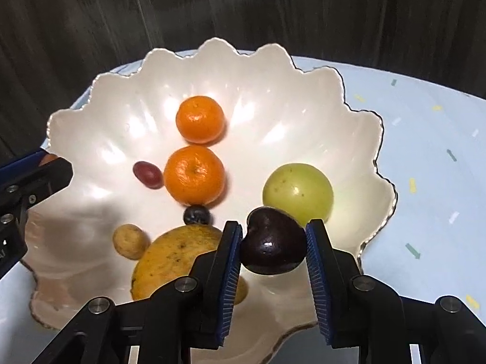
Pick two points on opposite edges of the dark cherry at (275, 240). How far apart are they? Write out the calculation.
True size ≈ 2.7 cm
Edges: (267, 275), (282, 211)
Size in the image = √((282 − 267)² + (275 − 211)²) = 66 px
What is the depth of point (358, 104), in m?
0.303
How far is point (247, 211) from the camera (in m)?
0.223
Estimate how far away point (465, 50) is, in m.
0.347
